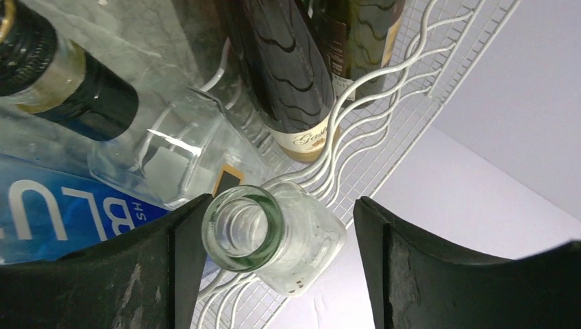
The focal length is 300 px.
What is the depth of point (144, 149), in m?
0.135
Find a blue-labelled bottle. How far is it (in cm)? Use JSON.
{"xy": [62, 213], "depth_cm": 13.7}
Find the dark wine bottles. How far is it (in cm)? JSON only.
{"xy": [288, 76], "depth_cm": 20.6}
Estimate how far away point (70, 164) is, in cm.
17.3
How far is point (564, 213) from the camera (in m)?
0.578
